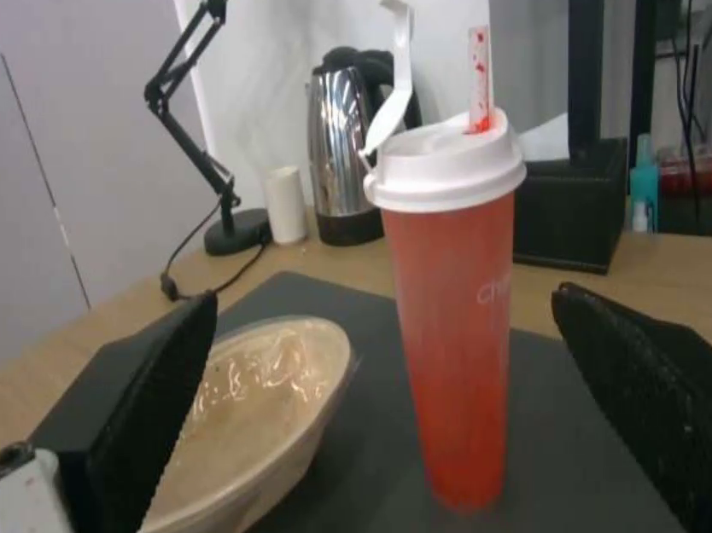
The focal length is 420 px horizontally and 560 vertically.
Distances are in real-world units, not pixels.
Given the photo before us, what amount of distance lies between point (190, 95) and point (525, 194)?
0.965m

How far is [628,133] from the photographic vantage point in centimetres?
106.4

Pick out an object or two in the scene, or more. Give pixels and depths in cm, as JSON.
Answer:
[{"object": "cup", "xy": [451, 332], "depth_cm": 23.3}]

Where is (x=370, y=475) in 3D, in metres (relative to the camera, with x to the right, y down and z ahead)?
(0.012, 0.124, 0.328)

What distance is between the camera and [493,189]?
0.668 feet

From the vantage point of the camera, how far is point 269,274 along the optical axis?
2.232ft

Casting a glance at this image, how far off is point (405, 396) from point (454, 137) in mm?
213

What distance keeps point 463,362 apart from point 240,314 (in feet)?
1.365

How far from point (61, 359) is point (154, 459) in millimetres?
630

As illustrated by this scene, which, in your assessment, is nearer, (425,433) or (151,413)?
(151,413)

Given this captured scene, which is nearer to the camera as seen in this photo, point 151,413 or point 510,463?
point 151,413

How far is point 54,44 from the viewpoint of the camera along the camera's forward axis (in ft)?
3.155

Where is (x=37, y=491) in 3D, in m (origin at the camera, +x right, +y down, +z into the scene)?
(-0.050, 0.026, 0.064)

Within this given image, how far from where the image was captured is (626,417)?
0.313 ft

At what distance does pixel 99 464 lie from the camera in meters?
0.073

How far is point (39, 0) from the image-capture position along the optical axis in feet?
3.062

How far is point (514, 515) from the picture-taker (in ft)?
0.919

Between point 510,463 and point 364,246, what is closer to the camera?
point 510,463
